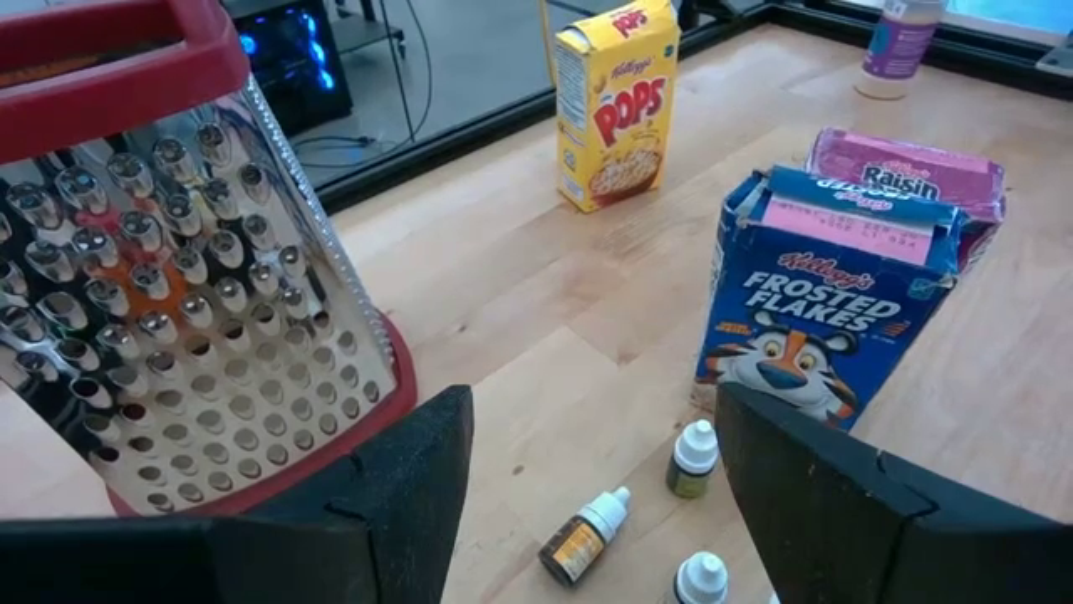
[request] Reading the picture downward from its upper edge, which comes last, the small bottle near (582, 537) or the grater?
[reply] the small bottle
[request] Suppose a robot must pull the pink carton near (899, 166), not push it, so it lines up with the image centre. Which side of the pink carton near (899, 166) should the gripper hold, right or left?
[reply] left
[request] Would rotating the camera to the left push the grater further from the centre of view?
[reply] no
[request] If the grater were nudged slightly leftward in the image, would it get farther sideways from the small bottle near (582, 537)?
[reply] yes
